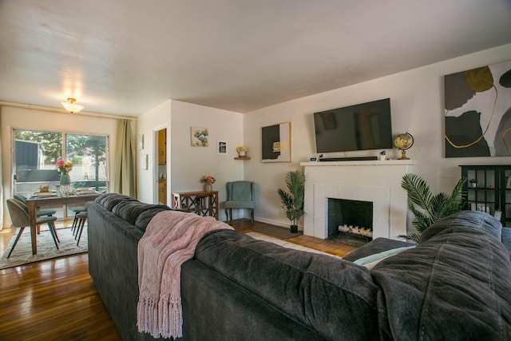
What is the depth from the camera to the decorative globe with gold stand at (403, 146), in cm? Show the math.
Edge pixels: (405, 132), (405, 159)
True size across the line of sight ≈ 35.7 cm
Size in pixels = 159 − 132 = 27 px
Focal length ≈ 230 px
Depth = focal length × true size ÷ size in pixels = 230 × 35.7 ÷ 27 = 304.1 cm
